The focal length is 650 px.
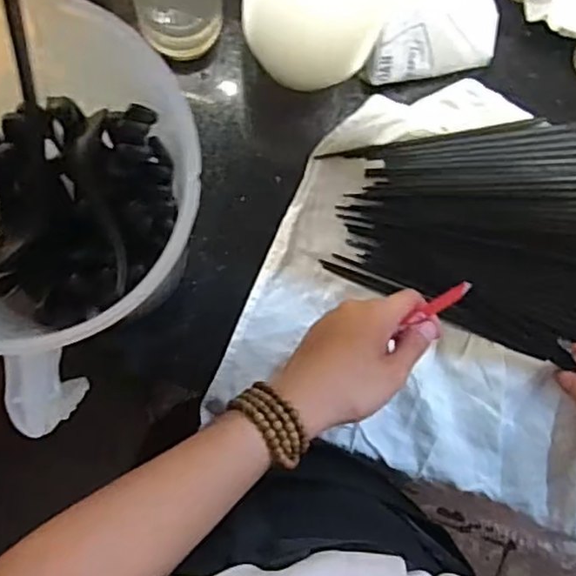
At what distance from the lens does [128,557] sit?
1.172 feet

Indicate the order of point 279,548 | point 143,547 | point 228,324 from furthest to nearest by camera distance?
point 228,324 → point 279,548 → point 143,547

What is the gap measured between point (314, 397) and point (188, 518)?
11.0cm

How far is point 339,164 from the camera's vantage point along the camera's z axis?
57.2 cm

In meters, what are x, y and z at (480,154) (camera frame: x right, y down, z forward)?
(0.175, -0.120, 0.592)

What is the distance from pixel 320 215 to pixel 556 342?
0.243 metres

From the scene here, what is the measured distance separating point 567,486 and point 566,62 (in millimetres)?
393

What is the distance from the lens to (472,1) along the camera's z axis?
1.796ft

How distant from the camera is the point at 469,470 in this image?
56.7 centimetres

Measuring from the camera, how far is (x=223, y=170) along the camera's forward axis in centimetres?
56.4

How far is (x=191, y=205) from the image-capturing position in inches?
12.72

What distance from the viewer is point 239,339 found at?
55.5 centimetres

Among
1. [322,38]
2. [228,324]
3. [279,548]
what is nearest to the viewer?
[279,548]

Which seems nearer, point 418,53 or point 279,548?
point 279,548

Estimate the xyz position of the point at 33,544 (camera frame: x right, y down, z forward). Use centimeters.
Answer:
(-13.8, 14.0, 35.5)

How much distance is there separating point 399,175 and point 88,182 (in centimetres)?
28.0

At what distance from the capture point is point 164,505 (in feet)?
1.234

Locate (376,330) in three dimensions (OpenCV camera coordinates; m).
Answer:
(0.063, 0.030, 0.458)

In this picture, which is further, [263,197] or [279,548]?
[263,197]

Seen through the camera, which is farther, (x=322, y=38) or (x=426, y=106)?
(x=426, y=106)

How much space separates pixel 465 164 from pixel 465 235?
0.208 ft

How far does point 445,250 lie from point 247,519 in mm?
297

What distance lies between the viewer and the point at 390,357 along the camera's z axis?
0.457m
